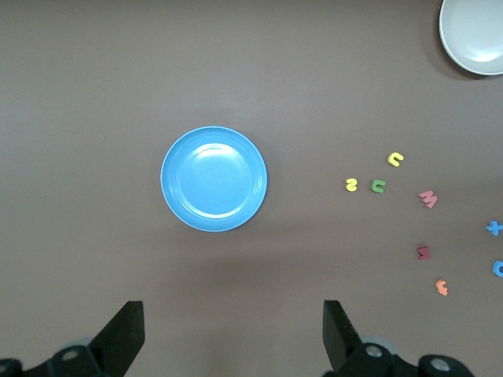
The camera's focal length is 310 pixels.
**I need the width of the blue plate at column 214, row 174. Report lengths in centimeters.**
19.6 cm

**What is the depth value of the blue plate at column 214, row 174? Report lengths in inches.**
22.9 in

